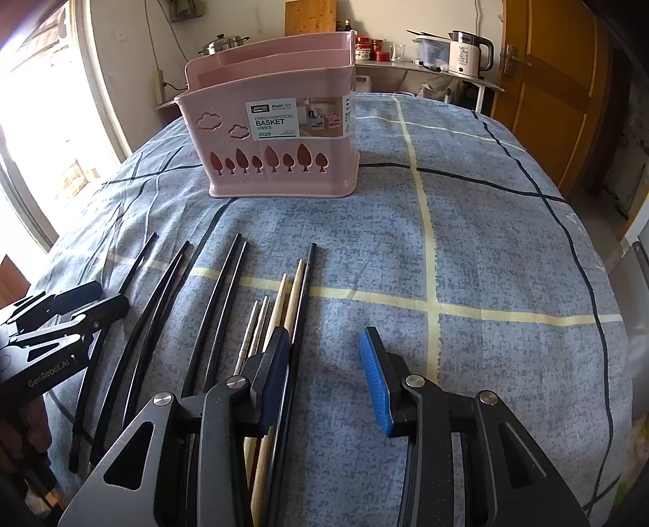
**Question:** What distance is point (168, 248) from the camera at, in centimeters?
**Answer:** Point (168, 248) is at a depth of 18.4 cm.

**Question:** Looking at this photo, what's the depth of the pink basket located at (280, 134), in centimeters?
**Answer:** Looking through the camera, the pink basket located at (280, 134) is about 16.7 cm away.

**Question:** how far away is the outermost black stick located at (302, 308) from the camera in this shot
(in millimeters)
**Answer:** From the viewpoint of this photo, the outermost black stick located at (302, 308) is 142 mm away.

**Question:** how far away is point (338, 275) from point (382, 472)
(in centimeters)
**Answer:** The real-world distance between point (382, 472) and point (338, 275) is approximately 11.4 cm.

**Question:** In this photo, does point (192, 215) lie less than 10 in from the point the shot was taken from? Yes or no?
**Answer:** Yes

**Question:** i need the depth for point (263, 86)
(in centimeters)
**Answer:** Looking through the camera, point (263, 86) is about 13.4 cm away.

